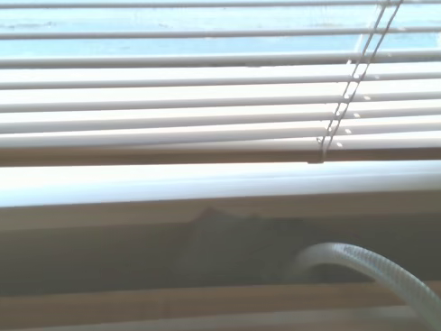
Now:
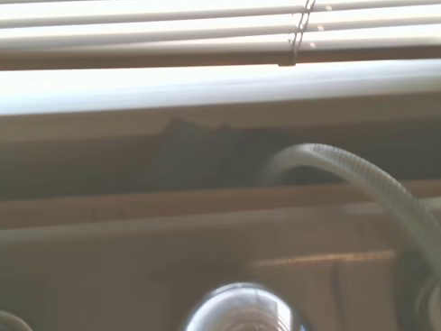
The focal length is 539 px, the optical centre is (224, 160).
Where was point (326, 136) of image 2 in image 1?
[351, 228]
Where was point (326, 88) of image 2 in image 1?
[351, 183]
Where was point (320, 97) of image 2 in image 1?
[346, 192]
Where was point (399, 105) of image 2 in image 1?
[420, 200]
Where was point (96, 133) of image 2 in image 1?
[136, 220]
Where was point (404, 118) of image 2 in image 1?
[425, 213]
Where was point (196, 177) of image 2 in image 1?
[226, 264]
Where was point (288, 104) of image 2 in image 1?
[315, 197]
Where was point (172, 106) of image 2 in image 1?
[207, 197]
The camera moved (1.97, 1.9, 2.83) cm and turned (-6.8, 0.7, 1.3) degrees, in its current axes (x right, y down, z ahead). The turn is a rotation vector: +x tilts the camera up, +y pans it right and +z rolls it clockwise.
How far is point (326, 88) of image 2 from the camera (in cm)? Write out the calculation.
In image 1: (351, 183)
Lens distortion: small
Corrected for the turn = (351, 183) rotated by (6.8, -0.7, -1.3) degrees = (344, 116)
Shift in y = 116 - 88 = 28 px
Pixels from centre = 116 - 160 = -44 px
Depth = (focal length * move down - pixels from centre * move ahead) / shift = (539 * 1.9 - (-44) * 2.83) / 28 = (1024.1 - (-124.52)) / 28 = 1148.62 / 28 = 41.0 cm
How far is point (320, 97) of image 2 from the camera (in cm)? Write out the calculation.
In image 1: (346, 192)
Lens distortion: small
Corrected for the turn = (346, 192) rotated by (6.8, -0.7, -1.3) degrees = (339, 125)
Shift in y = 125 - 97 = 28 px
Pixels from centre = 125 - 160 = -35 px
Depth = (focal length * move down - pixels from centre * move ahead) / shift = (539 * 1.9 - (-35) * 2.83) / 28 = (1024.1 - (-99.05)) / 28 = 1123.15 / 28 = 40.1 cm
